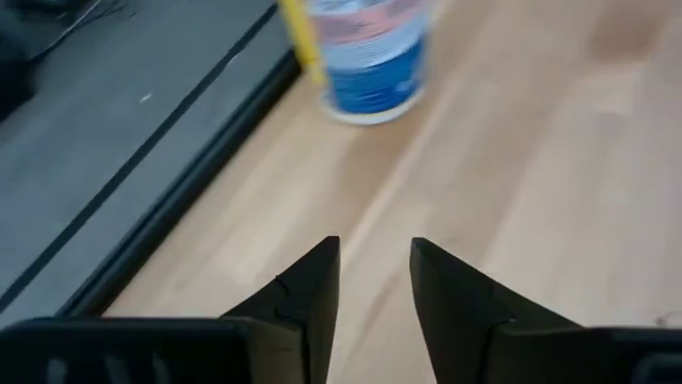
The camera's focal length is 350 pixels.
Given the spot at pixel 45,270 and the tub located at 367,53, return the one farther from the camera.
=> spot at pixel 45,270
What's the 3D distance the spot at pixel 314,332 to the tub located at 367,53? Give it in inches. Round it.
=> 9
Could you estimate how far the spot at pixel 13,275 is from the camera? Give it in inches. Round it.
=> 49
